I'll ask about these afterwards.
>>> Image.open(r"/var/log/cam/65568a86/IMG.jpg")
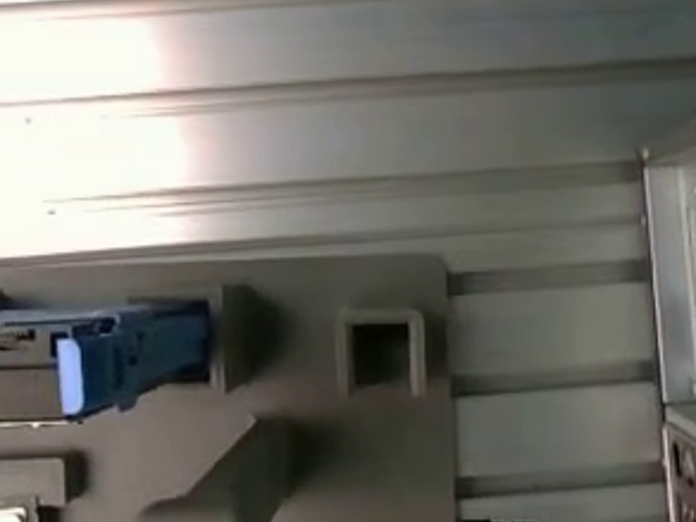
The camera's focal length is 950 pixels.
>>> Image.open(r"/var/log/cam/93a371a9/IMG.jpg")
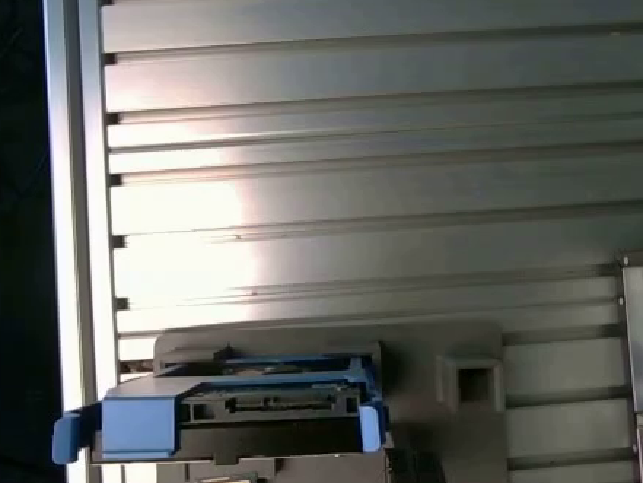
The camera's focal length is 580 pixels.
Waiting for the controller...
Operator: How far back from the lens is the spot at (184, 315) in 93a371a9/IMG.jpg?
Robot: 37.4 centimeters
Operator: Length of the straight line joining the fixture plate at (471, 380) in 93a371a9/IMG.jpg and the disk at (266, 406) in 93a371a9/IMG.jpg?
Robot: 17.2 centimeters
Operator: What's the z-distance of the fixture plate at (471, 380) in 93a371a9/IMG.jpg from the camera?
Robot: 34.3 centimeters
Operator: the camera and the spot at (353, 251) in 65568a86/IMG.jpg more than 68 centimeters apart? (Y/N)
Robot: N
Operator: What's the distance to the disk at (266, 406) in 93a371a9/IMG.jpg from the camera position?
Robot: 21.5 centimeters
